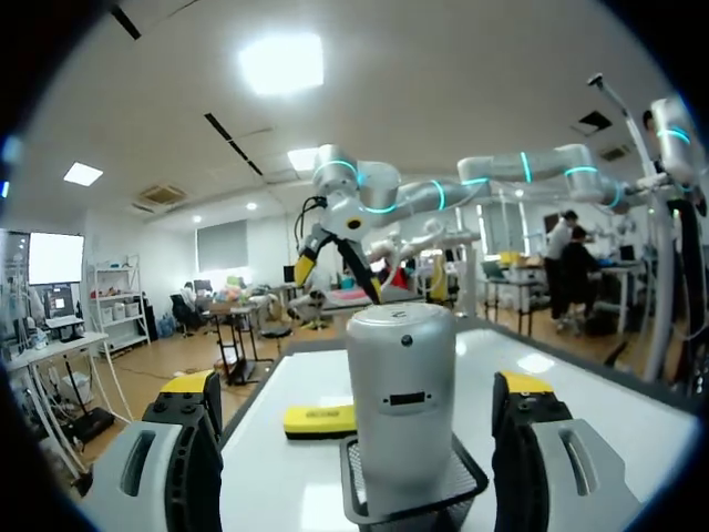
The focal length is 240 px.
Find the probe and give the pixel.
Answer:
(400, 387)

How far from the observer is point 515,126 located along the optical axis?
2123 mm

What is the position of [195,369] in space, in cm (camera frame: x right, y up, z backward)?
(-196.8, -114.0, -212.8)

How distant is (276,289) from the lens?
4.457m

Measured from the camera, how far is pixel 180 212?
3469 mm

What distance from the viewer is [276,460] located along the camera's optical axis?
0.204 m

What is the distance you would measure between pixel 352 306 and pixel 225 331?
324.9cm

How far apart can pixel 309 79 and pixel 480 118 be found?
200.3cm

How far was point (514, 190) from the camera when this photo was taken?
4062 mm

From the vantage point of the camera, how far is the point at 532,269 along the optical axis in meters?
3.438

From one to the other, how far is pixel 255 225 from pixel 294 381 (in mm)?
4930

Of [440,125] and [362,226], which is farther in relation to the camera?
[440,125]

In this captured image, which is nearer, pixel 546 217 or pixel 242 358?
pixel 242 358

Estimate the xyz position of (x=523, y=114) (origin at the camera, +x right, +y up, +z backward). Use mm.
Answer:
(1970, 1928, -1812)

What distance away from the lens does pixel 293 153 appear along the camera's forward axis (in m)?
2.766

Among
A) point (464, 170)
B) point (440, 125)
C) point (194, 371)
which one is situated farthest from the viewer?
point (440, 125)

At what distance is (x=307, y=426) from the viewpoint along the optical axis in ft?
0.819

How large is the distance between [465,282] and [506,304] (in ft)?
6.382
